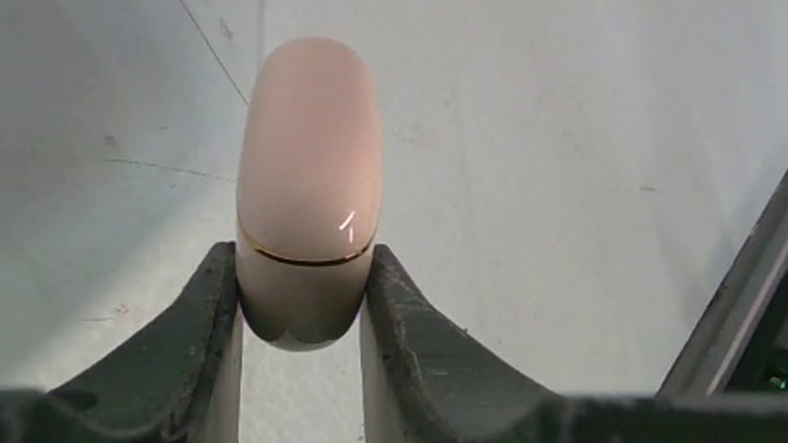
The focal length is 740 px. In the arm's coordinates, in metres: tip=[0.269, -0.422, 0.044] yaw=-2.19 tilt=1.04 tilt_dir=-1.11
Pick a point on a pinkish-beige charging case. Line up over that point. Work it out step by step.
Pinkish-beige charging case: pixel (308, 189)
Where the gripper would land: (217, 242)
Error right in the image: about -0.027 m, ignoring height (the point only appears right of the landing spot because of the viewpoint)
Error up in the image: about 0.015 m
Image right, in the arm's axes = (cos(yaw), sin(yaw)) = (cos(-2.19), sin(-2.19)) = (-0.580, -0.814)
Image up, in the arm's axes = (-sin(yaw), cos(yaw)) = (0.814, -0.580)
Move = error right * image right + error up * image up = -0.027 * (-0.580, -0.814) + 0.015 * (0.814, -0.580) = (0.028, 0.013) m
Target = tip + move = (0.269, -0.422) + (0.028, 0.013) = (0.297, -0.409) m
Distance to move = sqrt(0.028^2 + 0.013^2) = 0.031 m
Lined up to begin with (within 0.02 m)? 0.031 >= 0.02, so no
